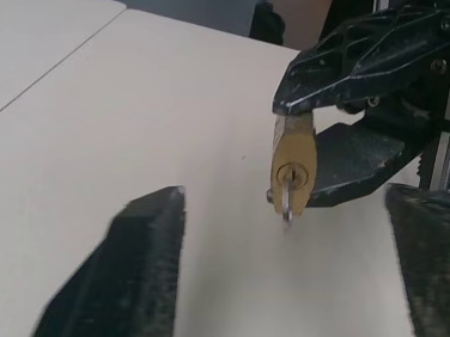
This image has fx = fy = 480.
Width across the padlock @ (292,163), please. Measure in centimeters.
1.0 centimeters

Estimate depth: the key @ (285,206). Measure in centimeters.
11.5 centimeters

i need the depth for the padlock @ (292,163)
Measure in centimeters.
11.1 centimeters

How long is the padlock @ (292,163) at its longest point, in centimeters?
2.6 centimeters

